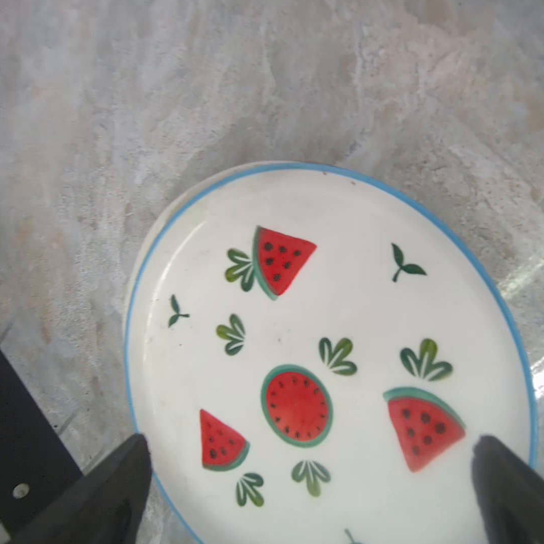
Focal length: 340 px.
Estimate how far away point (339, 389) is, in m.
0.169
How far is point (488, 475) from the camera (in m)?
0.087
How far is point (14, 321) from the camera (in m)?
0.286
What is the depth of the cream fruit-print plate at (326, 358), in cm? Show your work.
Physical size ≈ 21.1 cm
Edges: (126, 363), (527, 363)
Size in pixels = 527 - 126 = 401 px
Depth = focal length × physical size / size in pixels = 340 × 21.1 / 401 = 17.9 cm
